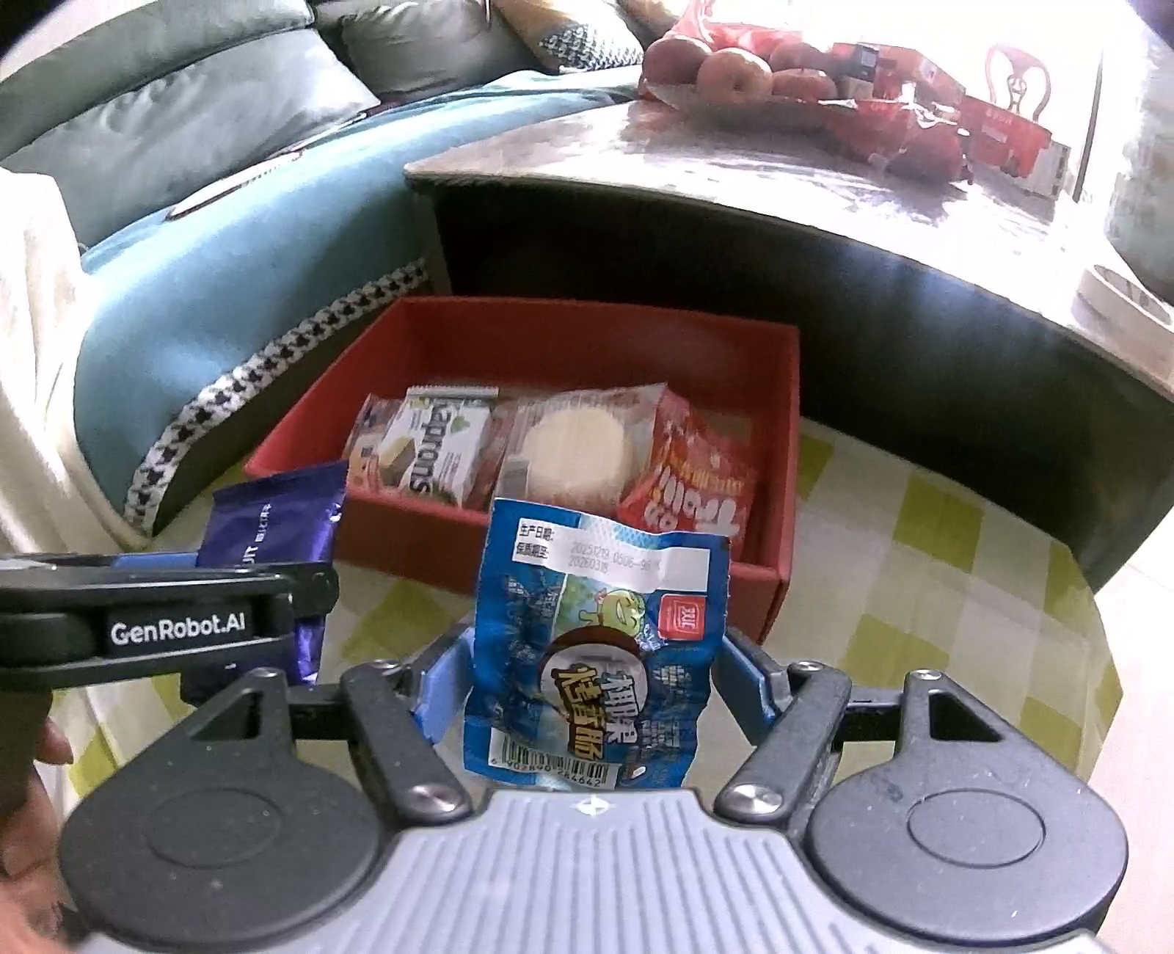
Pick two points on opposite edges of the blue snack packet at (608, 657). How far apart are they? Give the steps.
True size ≈ 5.6 cm
Edges: (474, 634), (708, 675)
Apparent size = √((708 - 474)² + (675 - 634)²) = 238 px
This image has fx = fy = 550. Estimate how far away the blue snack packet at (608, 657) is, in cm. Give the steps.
Distance = focal length × true size / apparent size = 550 × 5.6 / 238 = 12.9 cm
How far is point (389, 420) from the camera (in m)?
0.312
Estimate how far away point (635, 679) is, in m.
0.123
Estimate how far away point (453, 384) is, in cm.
40.2
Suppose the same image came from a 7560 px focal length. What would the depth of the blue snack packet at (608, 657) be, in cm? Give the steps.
Distance = focal length × true size / apparent size = 7560 × 5.6 / 238 = 177.9 cm
